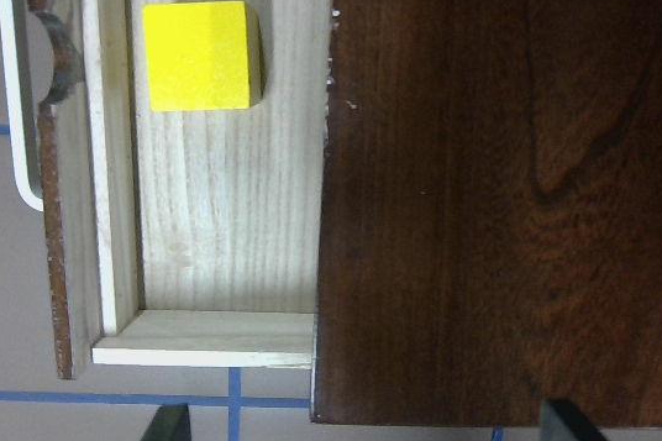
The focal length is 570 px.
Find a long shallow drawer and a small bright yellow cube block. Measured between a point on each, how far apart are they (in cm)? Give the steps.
Long shallow drawer: pixel (229, 231), depth ≈ 34.5 cm
Small bright yellow cube block: pixel (200, 54), depth ≈ 27.3 cm
Offset across the image ≈ 8.7 cm
Depth offset = 34.5 - 27.3 = 7.2 cm
Straight-line distance = √(offset across the image² + depth offset²) = √(8.7² + 7.2²) = 11.3 cm
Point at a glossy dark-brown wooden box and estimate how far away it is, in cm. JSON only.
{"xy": [511, 157], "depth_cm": 24.9}
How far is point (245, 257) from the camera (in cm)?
34.9
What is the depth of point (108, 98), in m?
0.296
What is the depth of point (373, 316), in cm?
26.4
